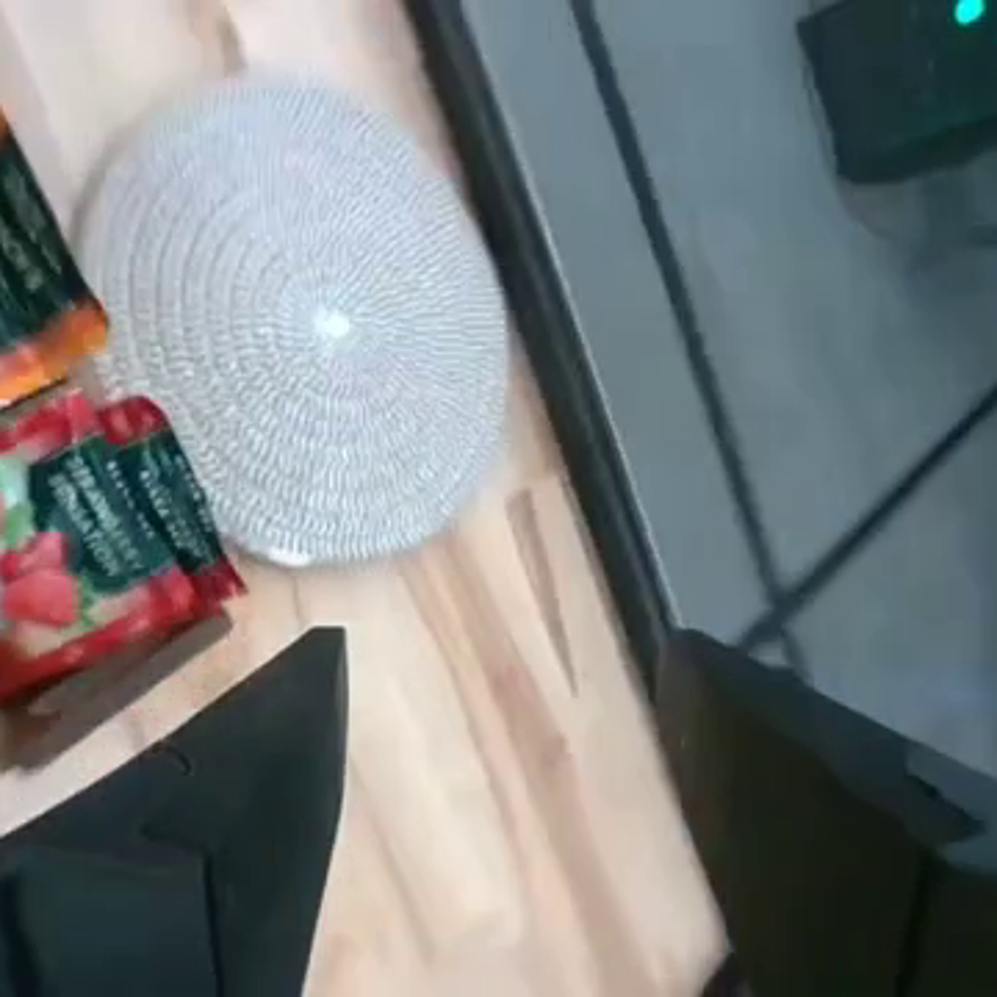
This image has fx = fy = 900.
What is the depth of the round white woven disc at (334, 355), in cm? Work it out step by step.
True size ≈ 19.1 cm
Opposite edges: (145, 129), (460, 504)
Size in the image = √((460 − 145)² + (504 − 129)²) = 490 px
Distance from the camera = focal length × true size / size in the image = 900 × 19.1 / 490 = 35.1 cm
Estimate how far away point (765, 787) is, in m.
0.080
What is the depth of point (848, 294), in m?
2.393
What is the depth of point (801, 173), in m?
2.294
